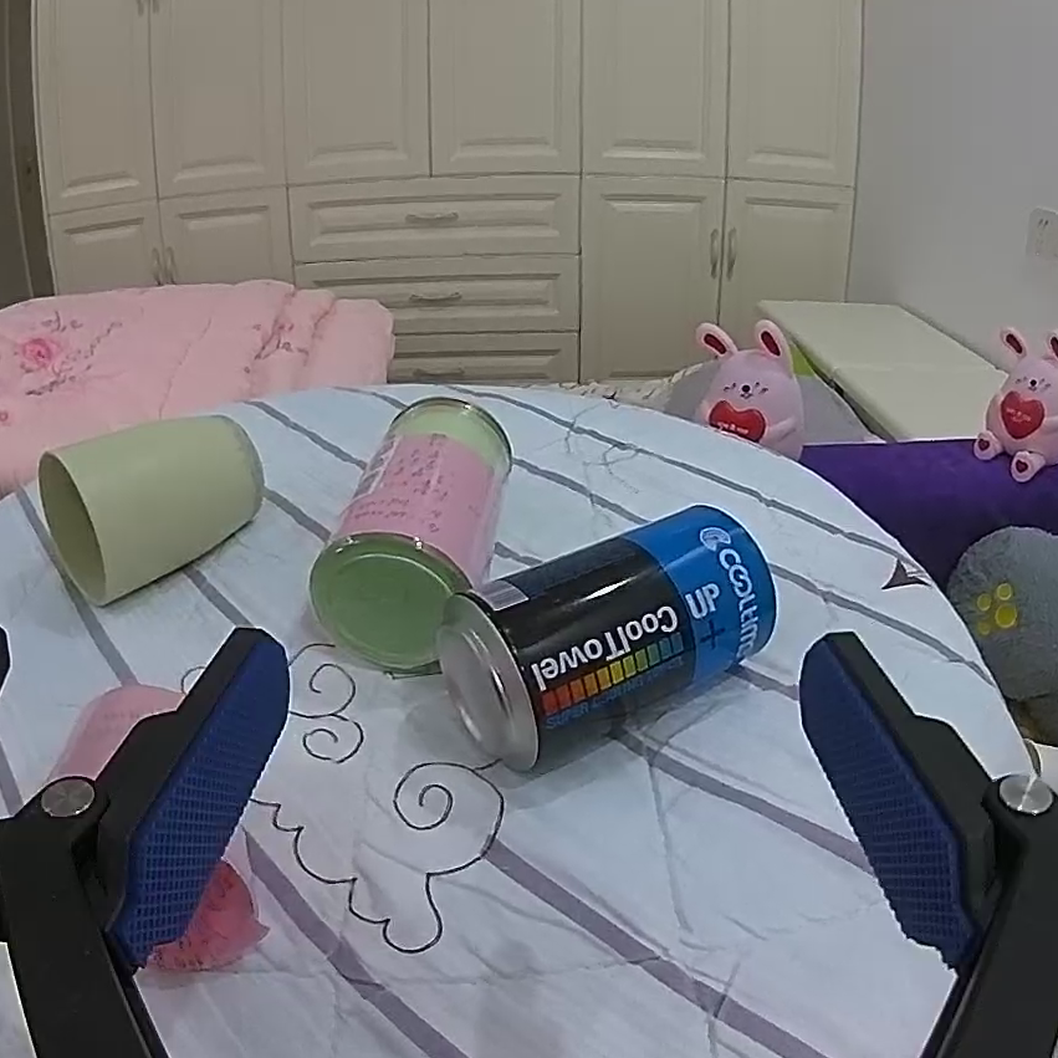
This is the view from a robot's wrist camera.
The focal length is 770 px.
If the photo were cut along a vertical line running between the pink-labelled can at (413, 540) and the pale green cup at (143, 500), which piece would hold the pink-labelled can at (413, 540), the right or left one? Right.
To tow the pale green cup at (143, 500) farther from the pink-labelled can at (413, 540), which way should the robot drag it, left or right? Left.
